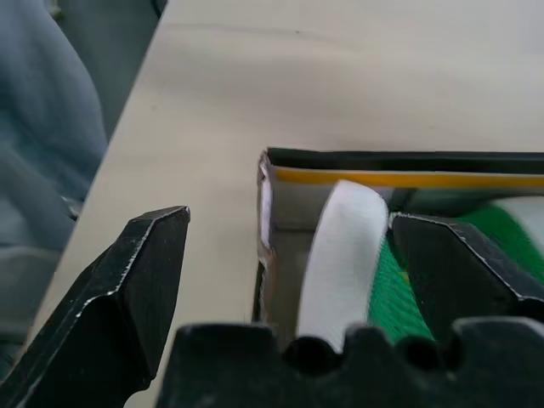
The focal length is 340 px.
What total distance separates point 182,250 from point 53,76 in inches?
19.83

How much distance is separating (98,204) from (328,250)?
0.475ft

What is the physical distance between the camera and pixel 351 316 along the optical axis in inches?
4.22

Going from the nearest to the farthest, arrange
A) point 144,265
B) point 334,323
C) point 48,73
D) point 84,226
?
point 144,265
point 334,323
point 84,226
point 48,73

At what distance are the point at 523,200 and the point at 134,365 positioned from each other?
149mm

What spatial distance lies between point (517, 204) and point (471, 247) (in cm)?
8.6

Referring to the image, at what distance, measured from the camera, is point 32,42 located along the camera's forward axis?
1.424 ft

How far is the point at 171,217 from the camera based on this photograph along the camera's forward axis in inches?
3.36

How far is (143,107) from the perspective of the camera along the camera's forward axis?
0.782 ft

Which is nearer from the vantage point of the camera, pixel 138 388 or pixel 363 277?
pixel 138 388

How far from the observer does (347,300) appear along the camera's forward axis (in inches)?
4.28

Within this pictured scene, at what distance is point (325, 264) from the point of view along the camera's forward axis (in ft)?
0.367

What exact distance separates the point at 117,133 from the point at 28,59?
1.076 feet

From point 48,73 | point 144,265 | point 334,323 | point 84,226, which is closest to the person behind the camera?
point 144,265

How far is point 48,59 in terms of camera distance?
0.458 meters

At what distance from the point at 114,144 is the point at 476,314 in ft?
0.718

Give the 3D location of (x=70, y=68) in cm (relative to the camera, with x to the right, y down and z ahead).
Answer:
(-29.1, -19.9, 48.9)

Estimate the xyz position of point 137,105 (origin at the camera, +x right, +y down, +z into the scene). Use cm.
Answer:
(-9.4, -7.0, 24.0)

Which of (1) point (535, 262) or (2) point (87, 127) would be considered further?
(2) point (87, 127)

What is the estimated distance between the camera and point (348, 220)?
11.7 cm

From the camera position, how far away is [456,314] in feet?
0.235

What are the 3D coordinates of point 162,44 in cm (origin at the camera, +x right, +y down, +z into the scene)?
(-8.8, -13.3, 27.8)

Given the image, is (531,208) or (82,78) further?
(82,78)
